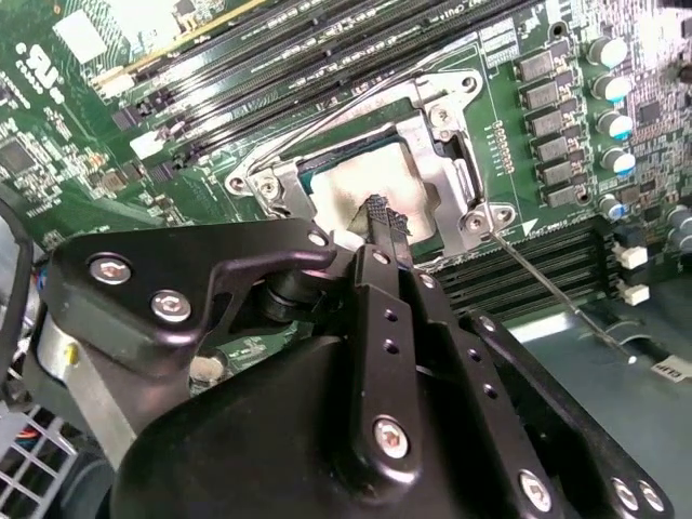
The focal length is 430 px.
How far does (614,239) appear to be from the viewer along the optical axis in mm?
168

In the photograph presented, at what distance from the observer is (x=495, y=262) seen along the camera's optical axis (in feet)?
0.608

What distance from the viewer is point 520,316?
20.4 centimetres

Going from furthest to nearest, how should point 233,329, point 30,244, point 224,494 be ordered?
point 30,244
point 233,329
point 224,494

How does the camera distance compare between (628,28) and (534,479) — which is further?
(628,28)

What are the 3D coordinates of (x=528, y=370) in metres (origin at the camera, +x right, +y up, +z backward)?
(0.045, -0.028, -0.105)

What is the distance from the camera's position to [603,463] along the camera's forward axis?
8.1cm

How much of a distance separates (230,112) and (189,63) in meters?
0.020

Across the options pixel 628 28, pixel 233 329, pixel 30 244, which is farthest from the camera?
pixel 30 244

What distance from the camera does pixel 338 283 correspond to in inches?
4.40

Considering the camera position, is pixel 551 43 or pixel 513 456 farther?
pixel 551 43

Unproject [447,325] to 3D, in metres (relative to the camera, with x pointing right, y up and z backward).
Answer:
(0.024, -0.016, -0.099)

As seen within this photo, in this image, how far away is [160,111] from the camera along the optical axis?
0.147 m

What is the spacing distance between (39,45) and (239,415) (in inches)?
6.03

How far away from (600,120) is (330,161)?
0.100 m

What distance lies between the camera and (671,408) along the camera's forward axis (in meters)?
0.156

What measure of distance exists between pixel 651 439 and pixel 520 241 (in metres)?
0.086

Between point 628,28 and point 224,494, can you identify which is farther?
point 628,28

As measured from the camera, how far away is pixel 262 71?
0.145 m

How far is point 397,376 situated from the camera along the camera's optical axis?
0.075 m

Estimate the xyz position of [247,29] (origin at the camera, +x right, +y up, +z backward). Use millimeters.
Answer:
(-31, 74, -138)

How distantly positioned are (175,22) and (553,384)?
0.156 metres

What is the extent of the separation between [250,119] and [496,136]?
0.299ft
